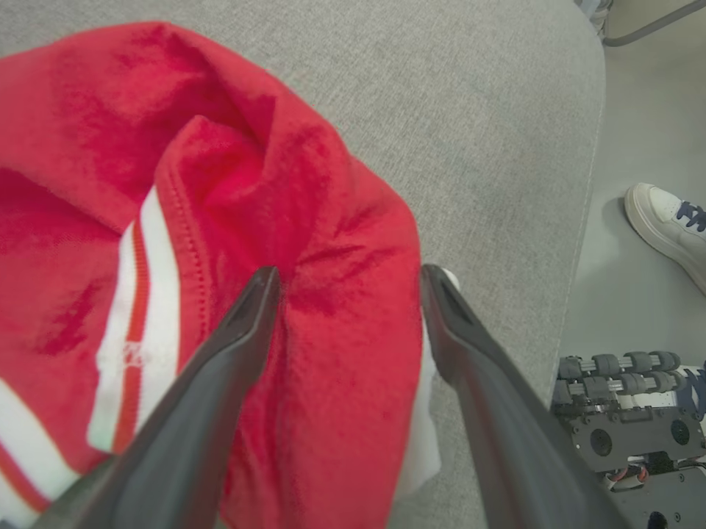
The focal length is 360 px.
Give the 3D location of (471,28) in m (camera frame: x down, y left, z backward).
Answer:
(-0.161, -0.081, -0.239)

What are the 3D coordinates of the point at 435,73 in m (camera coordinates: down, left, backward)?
(-0.115, -0.050, -0.213)

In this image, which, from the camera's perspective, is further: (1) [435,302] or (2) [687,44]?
(2) [687,44]

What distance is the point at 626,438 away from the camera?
1.068ft

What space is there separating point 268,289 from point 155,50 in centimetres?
8.7

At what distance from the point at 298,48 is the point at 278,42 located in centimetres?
1.1

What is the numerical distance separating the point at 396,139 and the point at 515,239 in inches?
3.14

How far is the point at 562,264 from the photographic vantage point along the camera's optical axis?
0.629ft

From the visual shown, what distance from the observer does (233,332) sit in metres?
0.076

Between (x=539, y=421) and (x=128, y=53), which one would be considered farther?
(x=128, y=53)

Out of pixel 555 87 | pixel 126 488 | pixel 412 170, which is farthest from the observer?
pixel 555 87

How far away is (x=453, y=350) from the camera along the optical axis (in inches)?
3.15

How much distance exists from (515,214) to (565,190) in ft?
0.148

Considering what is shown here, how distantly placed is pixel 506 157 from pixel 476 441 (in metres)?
0.175

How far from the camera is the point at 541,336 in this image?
17.2 centimetres

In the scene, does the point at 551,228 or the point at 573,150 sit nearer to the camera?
the point at 551,228

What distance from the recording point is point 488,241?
18.0 cm

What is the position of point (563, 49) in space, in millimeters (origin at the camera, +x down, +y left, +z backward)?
(-155, -151, -255)

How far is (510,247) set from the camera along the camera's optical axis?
183 mm

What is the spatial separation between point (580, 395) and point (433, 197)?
0.303m

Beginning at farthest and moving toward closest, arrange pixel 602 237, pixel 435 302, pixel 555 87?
pixel 602 237, pixel 555 87, pixel 435 302

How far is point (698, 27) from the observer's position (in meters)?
1.325

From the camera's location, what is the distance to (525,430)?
2.48 inches
